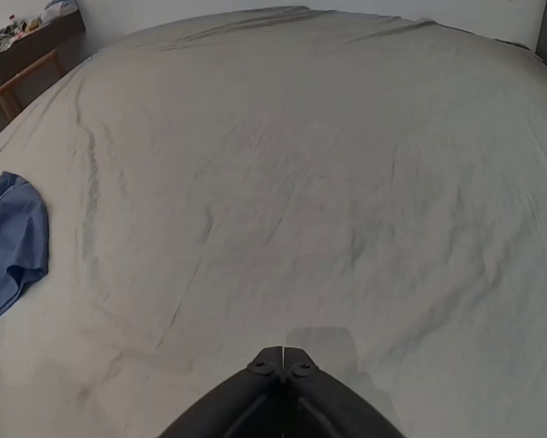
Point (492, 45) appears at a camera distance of 74.4 cm.
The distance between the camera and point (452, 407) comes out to 16.3 cm.
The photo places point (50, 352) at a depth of 21.8 cm.
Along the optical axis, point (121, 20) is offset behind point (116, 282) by 87.3 cm.
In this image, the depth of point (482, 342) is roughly 19.1 cm.
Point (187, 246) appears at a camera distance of 28.9 cm.
